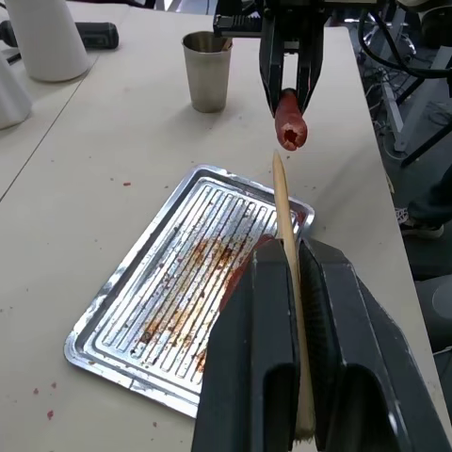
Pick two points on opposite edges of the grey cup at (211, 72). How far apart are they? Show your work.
Physical size ≈ 5.0 cm
Endpoints: (186, 72), (228, 72)
Size in the image = 228 − 186 = 42 px
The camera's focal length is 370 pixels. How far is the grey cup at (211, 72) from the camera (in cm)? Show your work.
Depth = focal length × physical size ÷ size in the image = 370 × 5.0 ÷ 42 = 44.0 cm
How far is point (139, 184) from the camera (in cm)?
39.1
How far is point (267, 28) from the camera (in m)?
0.246
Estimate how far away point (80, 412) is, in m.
0.244
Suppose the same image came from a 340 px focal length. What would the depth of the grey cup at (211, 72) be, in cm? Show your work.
Depth = focal length × physical size ÷ size in the image = 340 × 5.0 ÷ 42 = 40.5 cm
